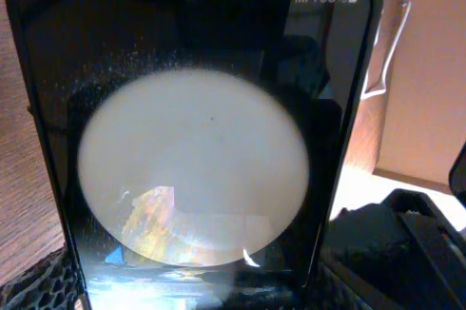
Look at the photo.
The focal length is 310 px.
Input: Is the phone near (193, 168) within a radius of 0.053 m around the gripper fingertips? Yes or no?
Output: Yes.
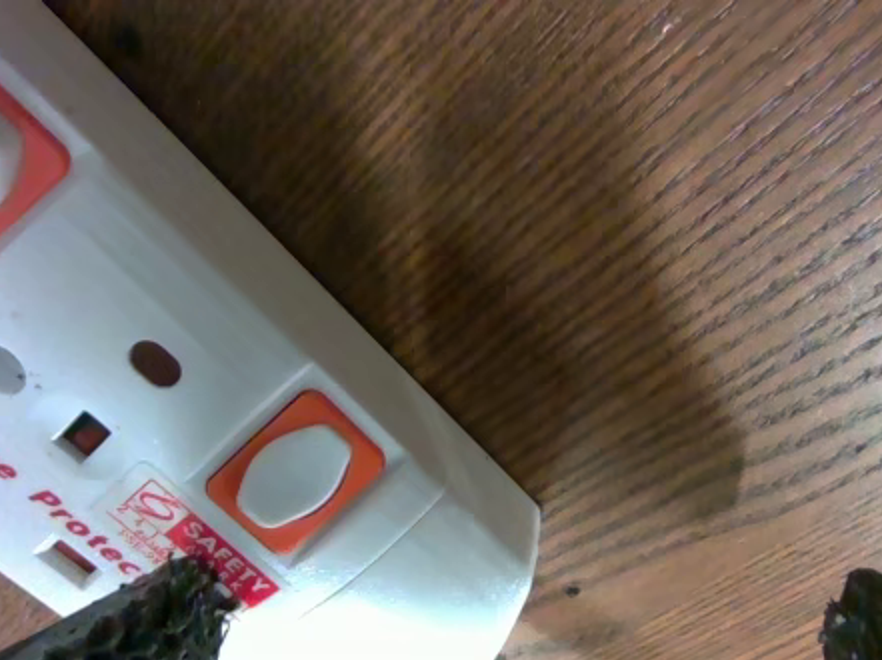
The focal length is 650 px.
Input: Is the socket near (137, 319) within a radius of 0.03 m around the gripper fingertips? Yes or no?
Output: No.
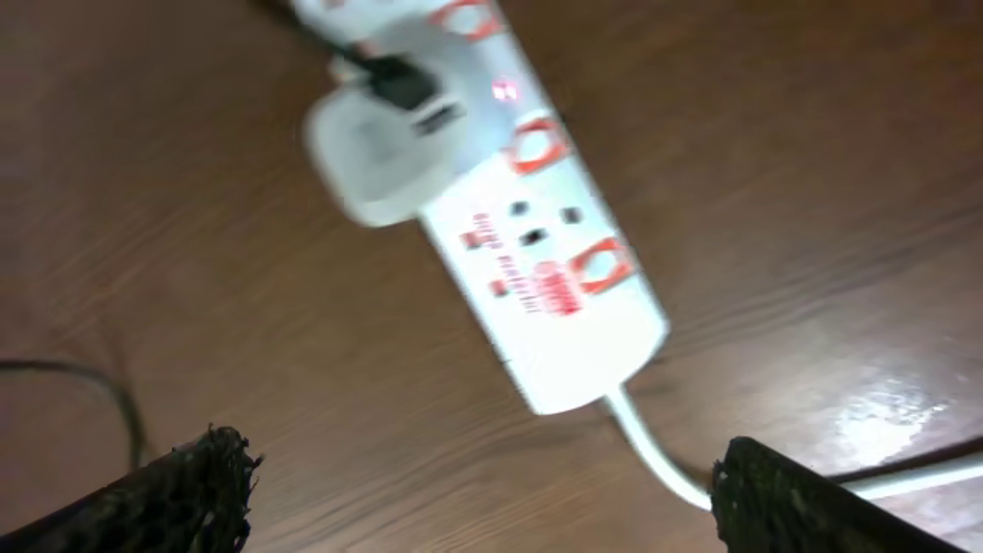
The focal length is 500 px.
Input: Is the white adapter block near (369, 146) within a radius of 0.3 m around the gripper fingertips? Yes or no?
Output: Yes.
